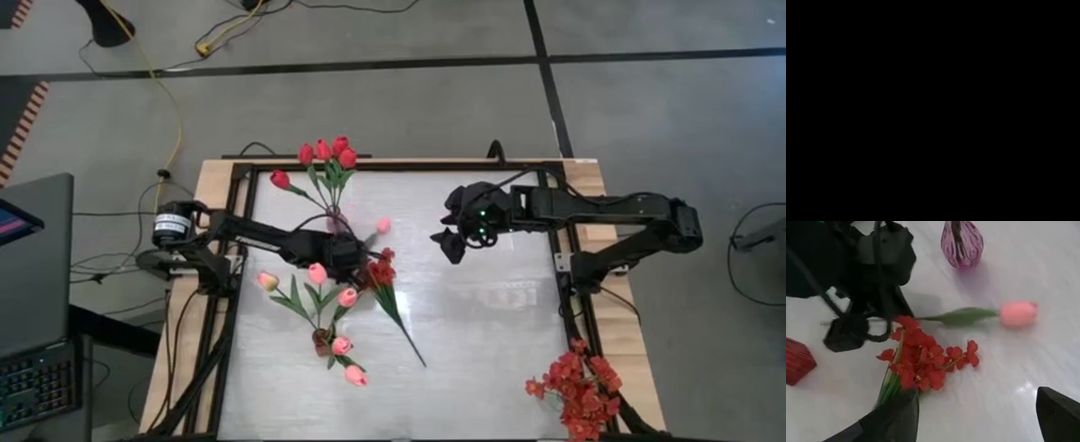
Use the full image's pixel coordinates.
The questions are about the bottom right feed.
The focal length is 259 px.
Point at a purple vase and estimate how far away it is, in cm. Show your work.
Pixel: (963, 246)
Endpoints: (941, 240), (983, 240)
Apparent size = 983 - 941 = 42 px
Actual size: about 6.0 cm
Depth = focal length * actual size / apparent size = 259 * 6.0 / 42 = 37.0 cm
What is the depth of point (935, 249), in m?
0.452
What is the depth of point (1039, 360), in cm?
32.9
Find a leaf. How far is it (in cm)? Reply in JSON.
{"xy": [963, 315], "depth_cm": 38.3}
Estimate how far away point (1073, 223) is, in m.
0.404
